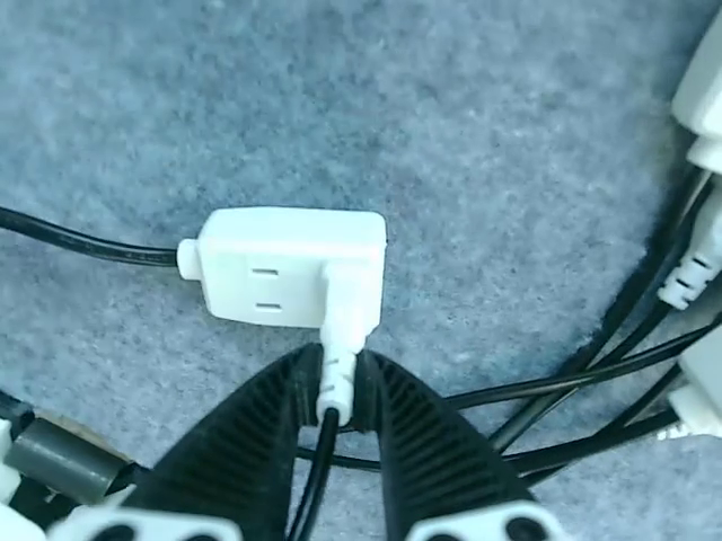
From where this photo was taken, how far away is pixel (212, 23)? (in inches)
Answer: approximately 5.0 in
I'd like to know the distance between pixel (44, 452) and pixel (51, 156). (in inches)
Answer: approximately 3.9 in
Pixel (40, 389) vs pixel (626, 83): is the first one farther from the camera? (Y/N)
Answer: Y
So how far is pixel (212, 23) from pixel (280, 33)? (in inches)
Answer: approximately 0.7 in
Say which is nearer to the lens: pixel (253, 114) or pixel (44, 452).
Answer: pixel (253, 114)
